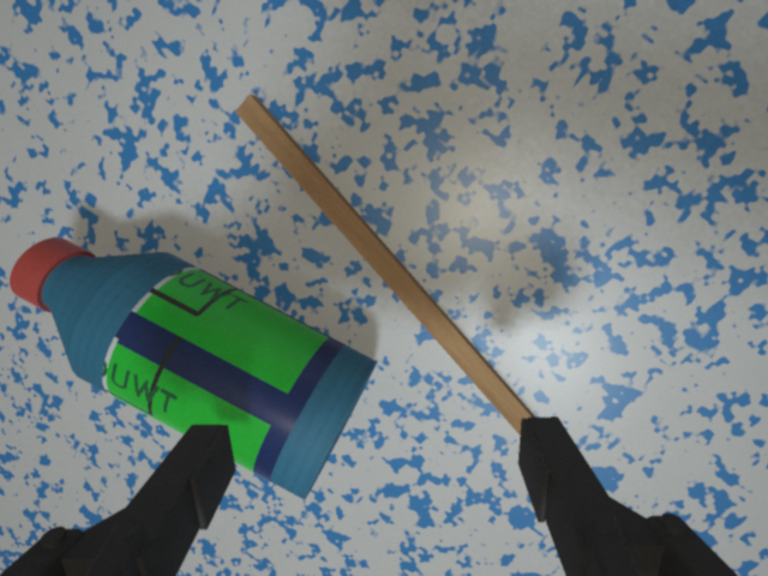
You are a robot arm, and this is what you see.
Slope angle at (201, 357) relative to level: 32°
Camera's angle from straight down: 18°
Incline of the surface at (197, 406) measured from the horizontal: 1°
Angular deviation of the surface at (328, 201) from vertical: 90°
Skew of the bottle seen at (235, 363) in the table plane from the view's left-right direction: 25°
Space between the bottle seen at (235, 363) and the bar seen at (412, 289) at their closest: 2.5 centimetres
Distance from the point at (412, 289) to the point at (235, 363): 7.7 centimetres
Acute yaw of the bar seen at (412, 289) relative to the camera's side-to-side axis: 48°
